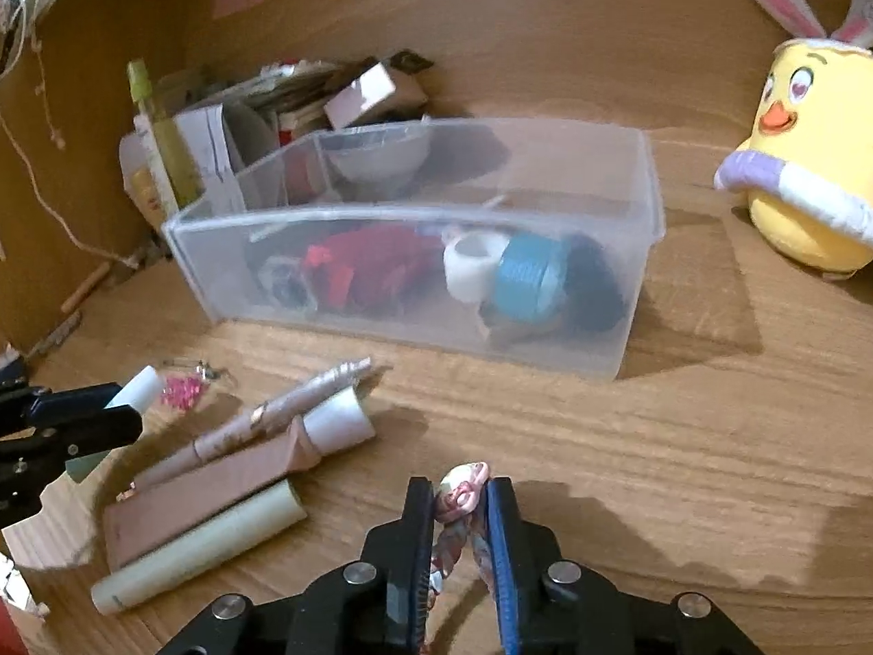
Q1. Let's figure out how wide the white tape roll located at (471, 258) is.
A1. 21 millimeters

